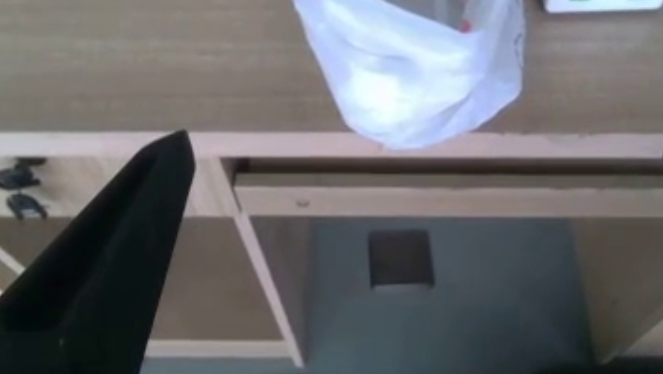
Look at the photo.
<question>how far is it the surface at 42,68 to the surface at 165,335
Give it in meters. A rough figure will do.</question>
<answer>0.60 meters</answer>
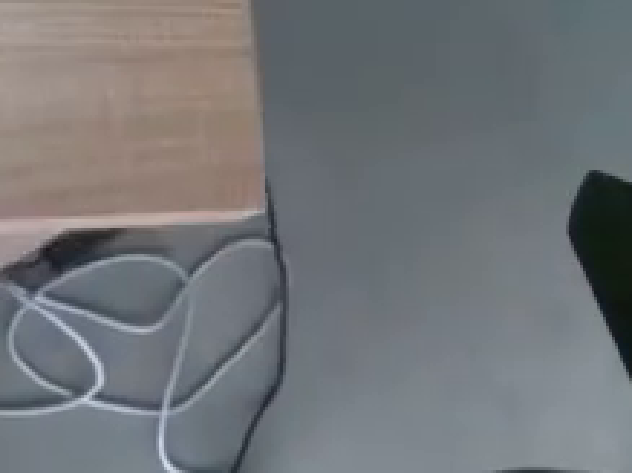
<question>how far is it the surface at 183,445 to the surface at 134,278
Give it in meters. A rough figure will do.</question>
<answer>0.20 meters</answer>
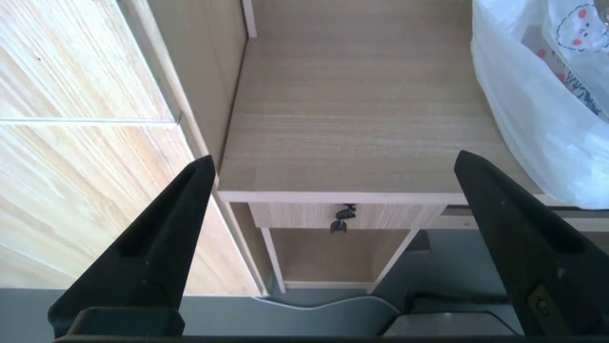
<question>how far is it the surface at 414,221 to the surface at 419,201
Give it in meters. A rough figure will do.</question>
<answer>0.11 meters</answer>
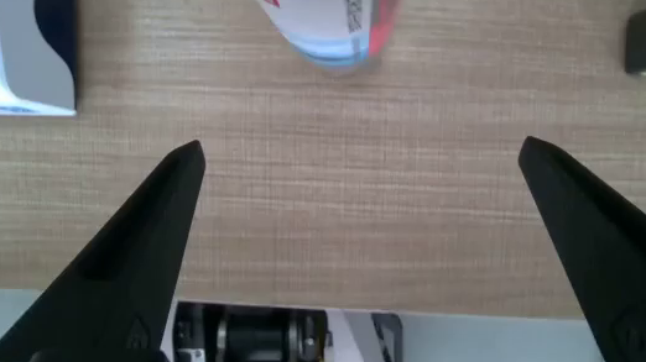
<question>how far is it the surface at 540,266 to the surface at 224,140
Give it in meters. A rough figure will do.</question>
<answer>0.20 meters</answer>
